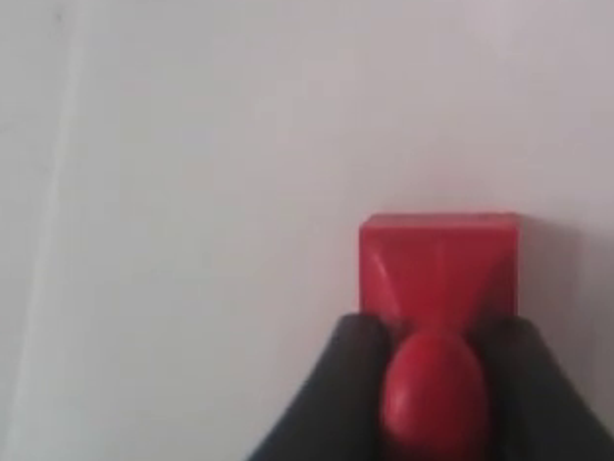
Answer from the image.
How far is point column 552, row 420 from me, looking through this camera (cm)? 9.2 centimetres
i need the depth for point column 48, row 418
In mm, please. 138 millimetres
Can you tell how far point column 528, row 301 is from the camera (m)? 0.127 metres
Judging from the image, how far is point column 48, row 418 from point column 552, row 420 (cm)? 7.4 centimetres
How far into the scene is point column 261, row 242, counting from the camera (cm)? 13.0 centimetres
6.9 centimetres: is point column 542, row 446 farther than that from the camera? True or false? true
